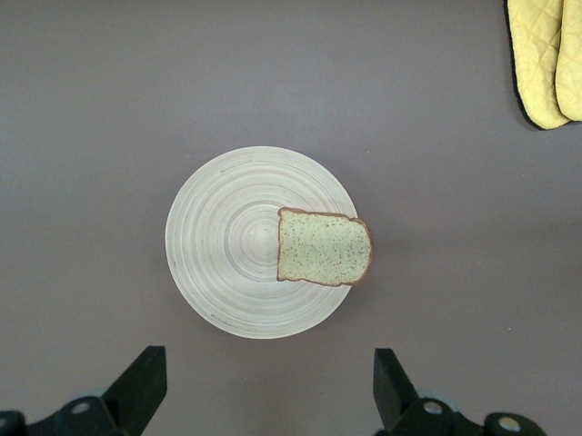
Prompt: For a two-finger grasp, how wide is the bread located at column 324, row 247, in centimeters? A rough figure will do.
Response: 14 cm

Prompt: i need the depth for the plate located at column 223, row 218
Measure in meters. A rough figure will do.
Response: 0.56 m

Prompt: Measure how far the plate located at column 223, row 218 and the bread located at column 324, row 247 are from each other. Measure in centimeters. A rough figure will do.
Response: 16 cm

